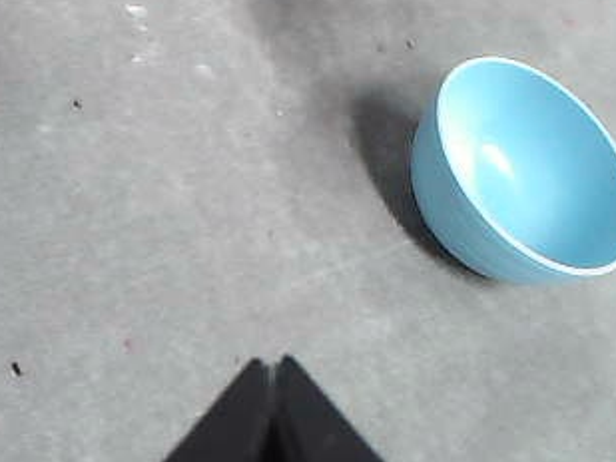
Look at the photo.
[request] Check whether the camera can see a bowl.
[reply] yes
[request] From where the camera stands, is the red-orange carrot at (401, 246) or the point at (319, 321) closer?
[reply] red-orange carrot not visible
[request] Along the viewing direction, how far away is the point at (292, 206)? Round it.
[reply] 17 inches
